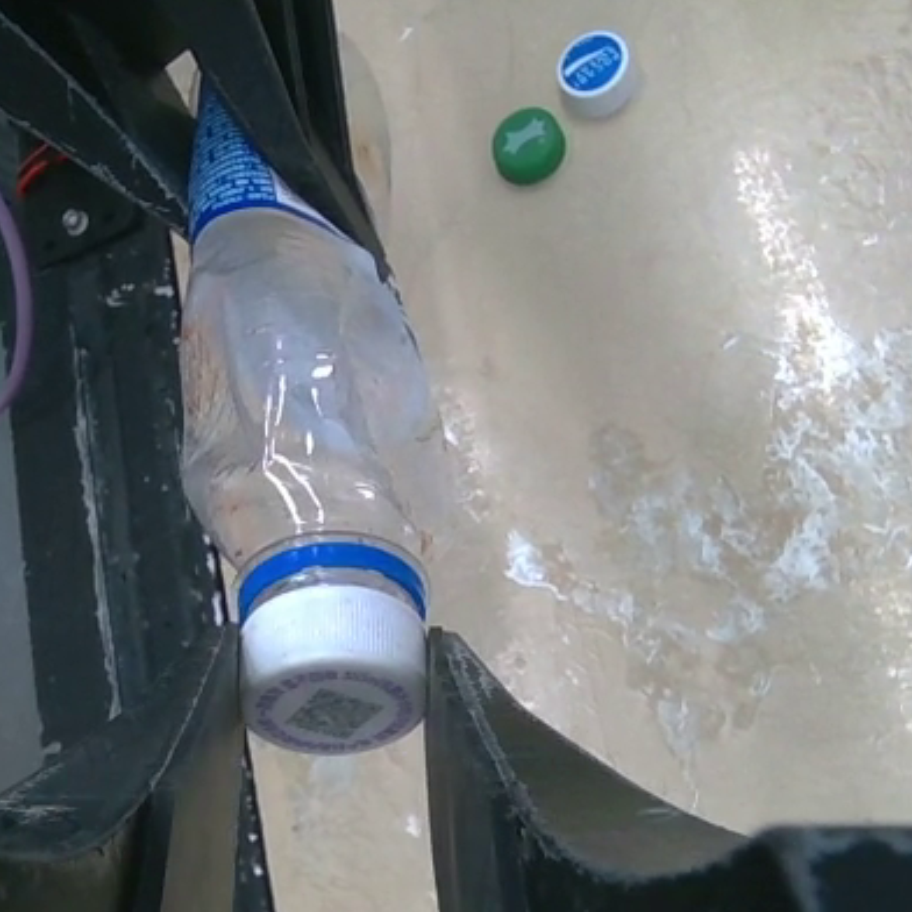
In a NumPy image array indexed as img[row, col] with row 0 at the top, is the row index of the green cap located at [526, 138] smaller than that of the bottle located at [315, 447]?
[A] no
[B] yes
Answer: [B] yes
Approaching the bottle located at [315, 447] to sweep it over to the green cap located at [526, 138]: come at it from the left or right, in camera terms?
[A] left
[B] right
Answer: [A] left
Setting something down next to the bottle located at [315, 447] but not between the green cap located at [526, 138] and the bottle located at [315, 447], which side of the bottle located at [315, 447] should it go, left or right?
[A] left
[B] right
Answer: [A] left
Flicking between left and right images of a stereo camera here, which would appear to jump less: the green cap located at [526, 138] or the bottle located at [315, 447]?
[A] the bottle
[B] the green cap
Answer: [B] the green cap
